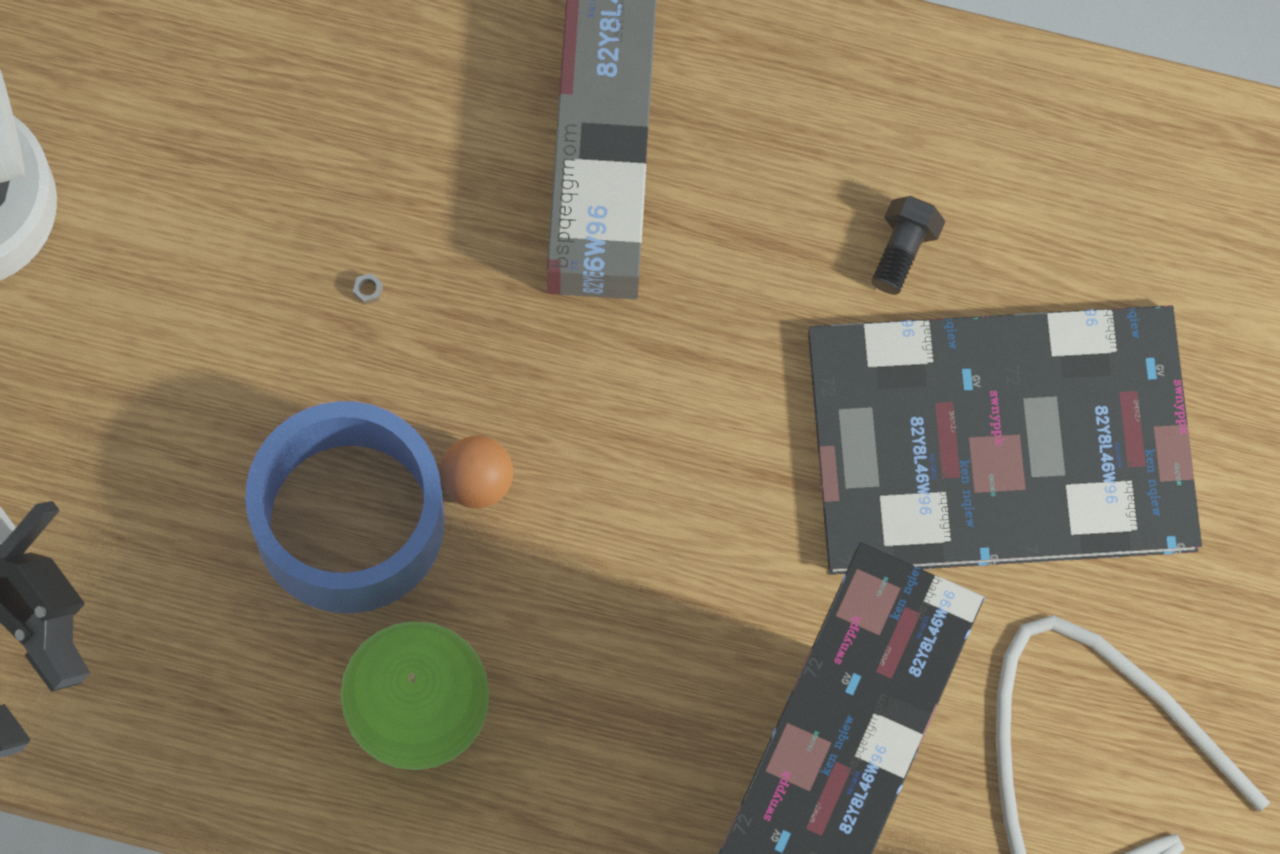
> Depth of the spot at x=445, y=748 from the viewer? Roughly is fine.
156 centimeters
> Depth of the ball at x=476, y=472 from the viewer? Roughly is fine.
161 centimeters
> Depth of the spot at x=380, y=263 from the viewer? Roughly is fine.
167 centimeters
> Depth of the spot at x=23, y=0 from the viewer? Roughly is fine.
171 centimeters
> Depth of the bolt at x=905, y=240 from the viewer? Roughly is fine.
166 centimeters
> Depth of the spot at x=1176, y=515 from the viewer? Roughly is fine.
163 centimeters
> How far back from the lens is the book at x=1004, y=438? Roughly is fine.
164 centimeters
